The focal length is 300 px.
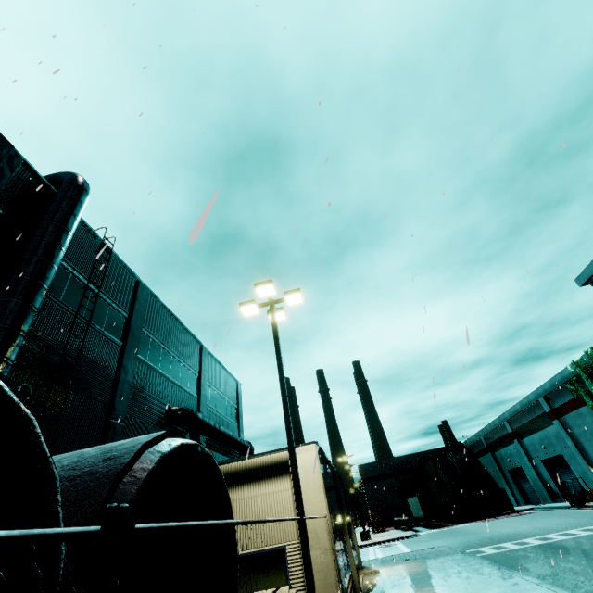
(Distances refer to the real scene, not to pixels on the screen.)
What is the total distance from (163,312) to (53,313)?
25.7 ft

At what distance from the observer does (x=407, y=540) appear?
32.5 m

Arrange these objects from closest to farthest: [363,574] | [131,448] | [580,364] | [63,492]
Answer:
[63,492] < [131,448] < [363,574] < [580,364]

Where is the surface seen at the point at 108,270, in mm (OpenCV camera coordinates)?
(-9136, -1286, 14438)

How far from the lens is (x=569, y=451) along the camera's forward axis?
3222cm

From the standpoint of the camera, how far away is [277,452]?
10.2m

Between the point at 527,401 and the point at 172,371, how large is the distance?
41692mm

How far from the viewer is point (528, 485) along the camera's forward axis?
42062 mm

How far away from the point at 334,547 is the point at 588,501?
3691cm

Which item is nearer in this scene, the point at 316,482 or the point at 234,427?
the point at 316,482

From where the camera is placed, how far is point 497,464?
48812 millimetres

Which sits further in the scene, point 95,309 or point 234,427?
point 234,427

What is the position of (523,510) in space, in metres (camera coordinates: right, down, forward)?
(28.58, 27.06, 37.41)

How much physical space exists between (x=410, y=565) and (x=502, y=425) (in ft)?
120

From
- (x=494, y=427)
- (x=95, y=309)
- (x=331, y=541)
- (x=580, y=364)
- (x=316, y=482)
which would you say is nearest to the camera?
(x=331, y=541)

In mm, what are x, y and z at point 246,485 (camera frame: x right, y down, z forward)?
(-1678, 6296, 9852)

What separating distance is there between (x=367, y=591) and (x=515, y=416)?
37.5 metres

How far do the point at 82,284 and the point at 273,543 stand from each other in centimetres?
1220

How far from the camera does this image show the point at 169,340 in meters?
18.5

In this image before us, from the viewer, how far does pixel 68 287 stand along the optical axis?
1190cm

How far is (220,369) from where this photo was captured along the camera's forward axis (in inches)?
1025

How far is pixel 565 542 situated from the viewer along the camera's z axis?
16.5 meters

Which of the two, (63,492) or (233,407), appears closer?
(63,492)
